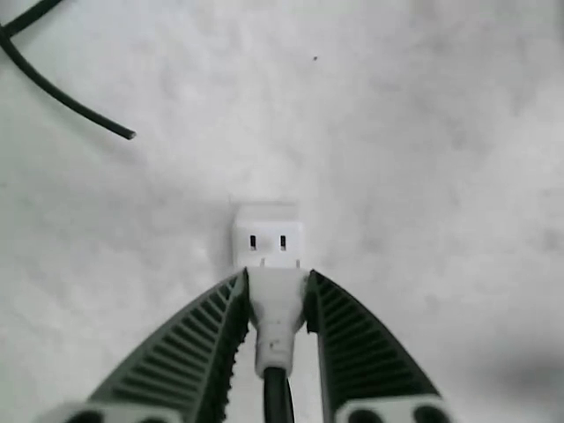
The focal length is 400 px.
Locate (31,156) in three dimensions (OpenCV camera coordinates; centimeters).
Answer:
(-10.0, -2.1, 16.4)

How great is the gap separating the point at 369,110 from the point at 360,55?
0.020 metres

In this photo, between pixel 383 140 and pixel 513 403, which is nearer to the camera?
pixel 383 140

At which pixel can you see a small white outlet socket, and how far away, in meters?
[266,225], 0.168 meters

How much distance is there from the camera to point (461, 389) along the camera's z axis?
21.9 cm

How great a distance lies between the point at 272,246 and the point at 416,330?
0.090m

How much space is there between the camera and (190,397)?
0.264 ft

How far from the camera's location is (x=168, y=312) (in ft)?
0.645

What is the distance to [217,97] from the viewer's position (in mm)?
153

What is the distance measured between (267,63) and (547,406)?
24.3 centimetres

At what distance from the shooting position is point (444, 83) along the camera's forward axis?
0.484ft

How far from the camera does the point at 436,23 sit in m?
0.139

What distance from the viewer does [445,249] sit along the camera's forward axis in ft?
0.592

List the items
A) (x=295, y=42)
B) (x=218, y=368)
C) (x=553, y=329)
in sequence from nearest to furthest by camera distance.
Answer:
(x=218, y=368) → (x=295, y=42) → (x=553, y=329)

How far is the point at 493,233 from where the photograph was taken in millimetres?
176

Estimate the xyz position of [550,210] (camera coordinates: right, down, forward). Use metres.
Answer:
(0.118, 0.001, 0.171)

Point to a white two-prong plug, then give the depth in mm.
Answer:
(275, 308), 118 mm

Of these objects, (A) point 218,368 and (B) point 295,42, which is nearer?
(A) point 218,368

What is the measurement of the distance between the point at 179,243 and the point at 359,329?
105 millimetres
